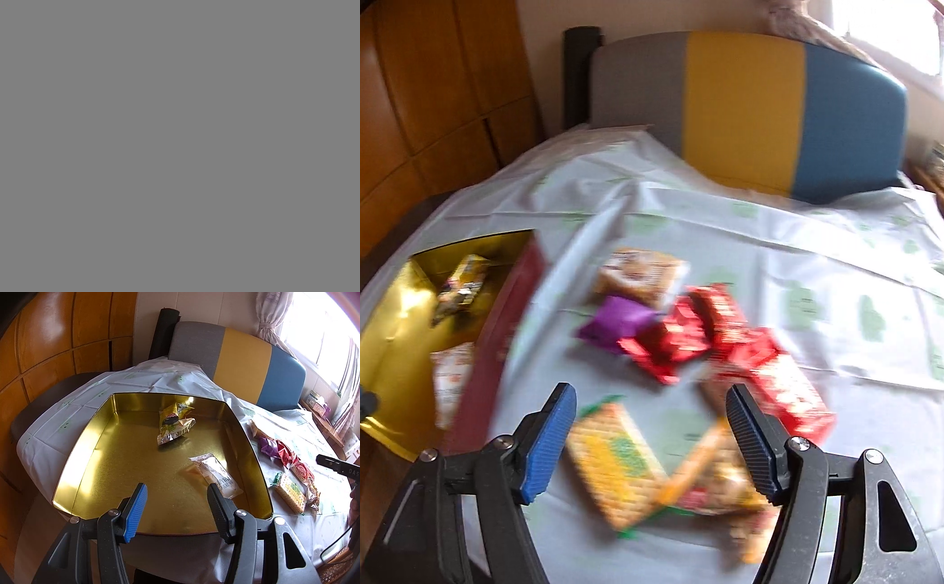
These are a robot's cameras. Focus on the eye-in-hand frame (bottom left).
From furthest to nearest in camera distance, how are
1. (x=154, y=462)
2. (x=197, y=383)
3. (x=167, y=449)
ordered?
(x=197, y=383) > (x=167, y=449) > (x=154, y=462)

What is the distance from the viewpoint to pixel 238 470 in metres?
0.228

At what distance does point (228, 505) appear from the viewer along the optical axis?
0.272 feet

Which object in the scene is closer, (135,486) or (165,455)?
(135,486)

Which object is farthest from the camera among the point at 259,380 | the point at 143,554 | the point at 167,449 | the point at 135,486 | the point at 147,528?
the point at 259,380

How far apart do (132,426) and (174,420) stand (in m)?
0.091

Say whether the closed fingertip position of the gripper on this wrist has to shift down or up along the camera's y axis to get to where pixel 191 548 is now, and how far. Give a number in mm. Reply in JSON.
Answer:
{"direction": "down", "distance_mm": 92}

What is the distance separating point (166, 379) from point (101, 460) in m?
0.382

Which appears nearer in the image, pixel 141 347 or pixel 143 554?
pixel 143 554

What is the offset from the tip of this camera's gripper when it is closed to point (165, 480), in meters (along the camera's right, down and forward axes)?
(-0.018, 0.014, 0.073)

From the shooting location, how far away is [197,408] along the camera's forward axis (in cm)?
31.3

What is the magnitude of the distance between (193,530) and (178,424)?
0.563ft

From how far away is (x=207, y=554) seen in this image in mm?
136

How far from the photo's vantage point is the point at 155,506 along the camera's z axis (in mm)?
175

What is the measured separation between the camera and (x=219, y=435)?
0.951ft

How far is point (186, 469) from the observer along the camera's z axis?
221 millimetres

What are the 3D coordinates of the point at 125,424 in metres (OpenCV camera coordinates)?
(-0.111, -0.051, 0.279)

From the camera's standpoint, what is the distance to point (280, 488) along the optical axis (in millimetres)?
196

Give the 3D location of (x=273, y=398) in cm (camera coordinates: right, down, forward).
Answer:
(72.5, -38.1, 80.4)

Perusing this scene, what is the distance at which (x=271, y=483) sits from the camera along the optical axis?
22.0 centimetres

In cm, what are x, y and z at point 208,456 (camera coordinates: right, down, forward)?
(5.2, 1.2, 22.3)

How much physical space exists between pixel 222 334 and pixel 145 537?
3.693ft

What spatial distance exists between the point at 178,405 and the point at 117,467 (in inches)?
6.99

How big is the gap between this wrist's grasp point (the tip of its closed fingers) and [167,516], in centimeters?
6.8

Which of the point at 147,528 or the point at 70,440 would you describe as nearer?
the point at 147,528

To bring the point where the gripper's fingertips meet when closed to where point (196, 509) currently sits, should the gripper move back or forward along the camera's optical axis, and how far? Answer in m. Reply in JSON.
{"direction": "forward", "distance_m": 0.047}

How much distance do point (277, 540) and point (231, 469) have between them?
18.8cm
